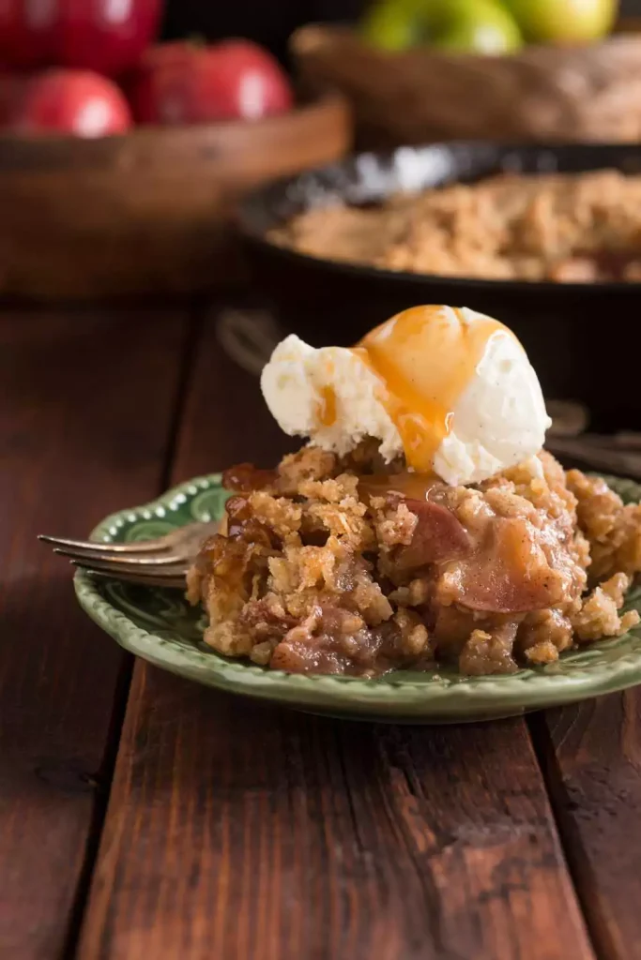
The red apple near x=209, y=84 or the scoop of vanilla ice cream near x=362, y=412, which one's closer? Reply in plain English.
The scoop of vanilla ice cream.

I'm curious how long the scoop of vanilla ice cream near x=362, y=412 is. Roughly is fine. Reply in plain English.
Maybe 7 cm.

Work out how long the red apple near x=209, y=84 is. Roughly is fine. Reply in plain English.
Roughly 7 cm.

